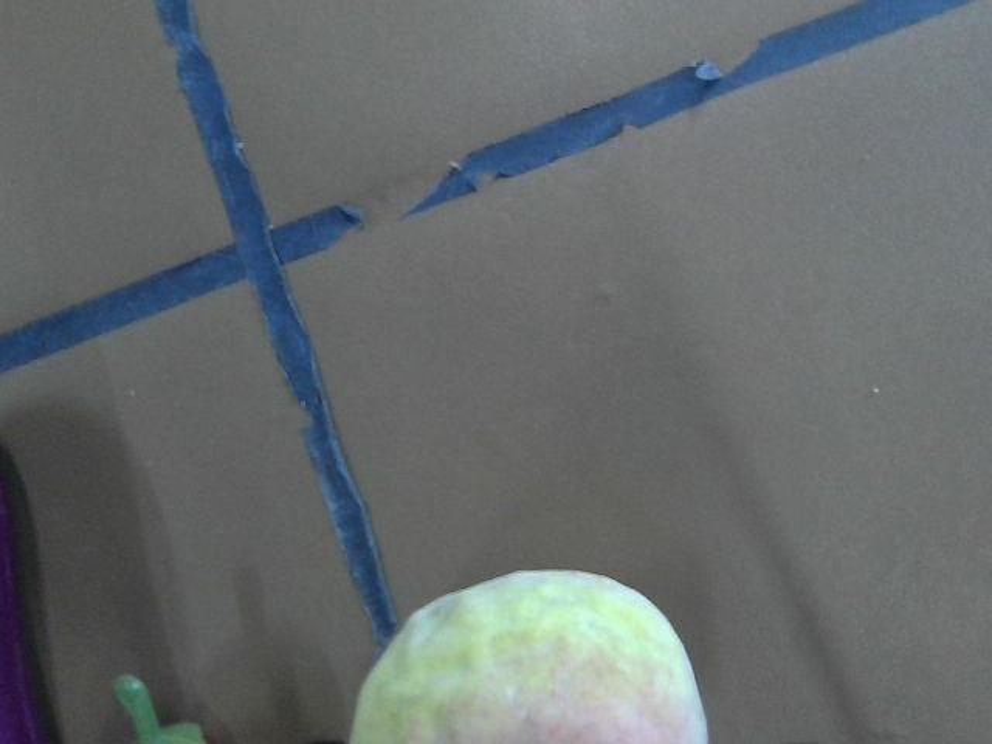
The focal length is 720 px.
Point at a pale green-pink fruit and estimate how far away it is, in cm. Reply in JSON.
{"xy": [529, 657], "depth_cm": 13.7}
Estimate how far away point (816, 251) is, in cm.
17.8
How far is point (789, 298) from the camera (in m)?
0.18
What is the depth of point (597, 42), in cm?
18.5
